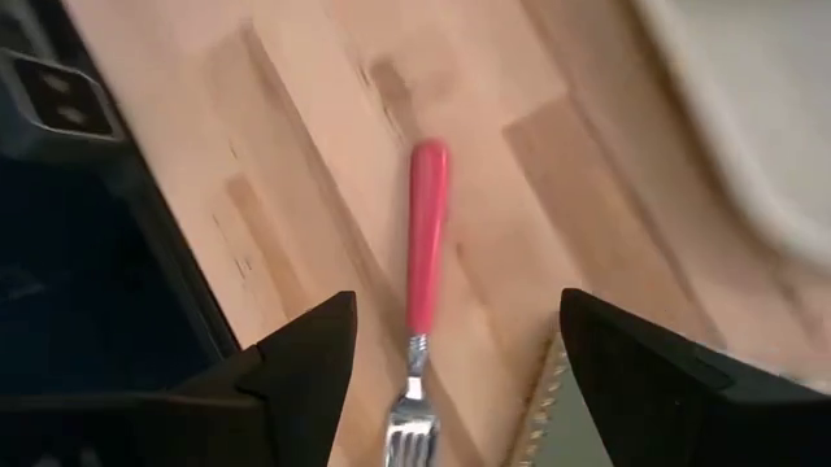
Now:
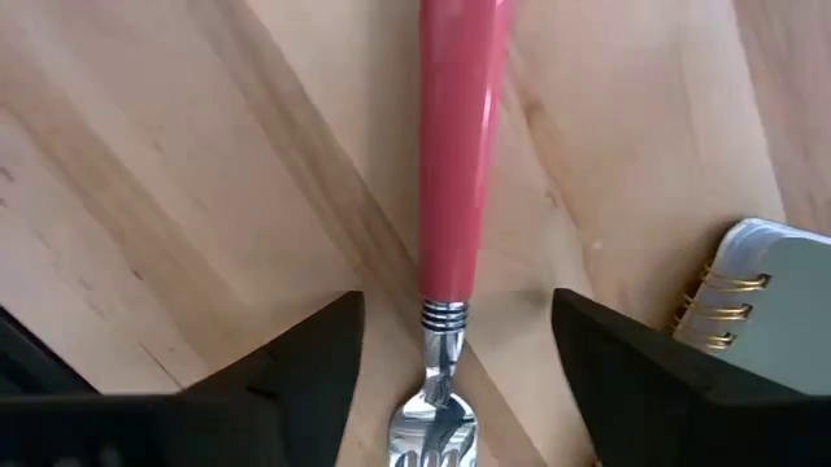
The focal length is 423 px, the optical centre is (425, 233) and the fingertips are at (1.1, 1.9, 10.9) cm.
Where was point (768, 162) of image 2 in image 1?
[577, 277]
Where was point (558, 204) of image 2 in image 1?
[475, 296]
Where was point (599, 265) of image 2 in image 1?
[497, 328]
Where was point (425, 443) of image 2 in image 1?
[406, 425]
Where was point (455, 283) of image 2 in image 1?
[427, 326]
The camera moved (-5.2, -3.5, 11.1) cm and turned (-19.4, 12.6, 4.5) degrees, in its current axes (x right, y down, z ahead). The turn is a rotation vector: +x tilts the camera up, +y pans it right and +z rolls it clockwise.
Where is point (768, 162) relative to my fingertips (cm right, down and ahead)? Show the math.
Same point in image 1: (577, 277)
Lens distortion: small
With the camera's turn undone = (577, 277) rotated by (19.4, -12.6, -4.5) degrees = (477, 124)
Shift in x = 477 - 768 = -291 px
Pixels from centre = 477 - 425 = 52 px
Depth = (focal length × move right - pixels from centre × move ahead) / shift = (423 × (-5.2) - 52 × 11.1) / (-291) = (-2199.6 - 577.2) / (-291) = -2776.8 / (-291) = 9.5 cm
Right of the camera = (x - centre x) × depth / focal length = (768 - 425) × 9.5 / 423 = 7.7 cm
Down from the camera = (y - centre y) × depth / focal length = (162 - 233) × 9.5 / 423 = -1.6 cm
Offset = (right, down, depth) - fingertips = (7.7, -1.6, 9.5) - (1.1, 1.9, 10.9) = (6.6, -3.5, -1.4) cm
Between the fingers? no
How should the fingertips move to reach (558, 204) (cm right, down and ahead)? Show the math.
Same point in image 1: (475, 296)
Lens distortion: small
With the camera's turn undone = (475, 296) rotated by (19.4, -12.6, -4.5) degrees = (380, 150)
Shift in x = 380 - 558 = -178 px
Pixels from centre = 380 - 425 = -45 px
Depth = (focal length × move right - pixels from centre × move ahead) / shift = (423 × (-5.2) - (-45) × 11.1) / (-178) = (-2199.6 - (-499.5)) / (-178) = -1700.1 / (-178) = 9.6 cm
Right of the camera = (x - centre x) × depth / focal length = (558 - 425) × 9.6 / 423 = 3.0 cm
Down from the camera = (y - centre y) × depth / focal length = (204 - 233) × 9.6 / 423 = -0.7 cm
Offset = (right, down, depth) - fingertips = (3.0, -0.7, 9.6) - (1.1, 1.9, 10.9) = (1.9, -2.6, -1.3) cm
Between the fingers? no
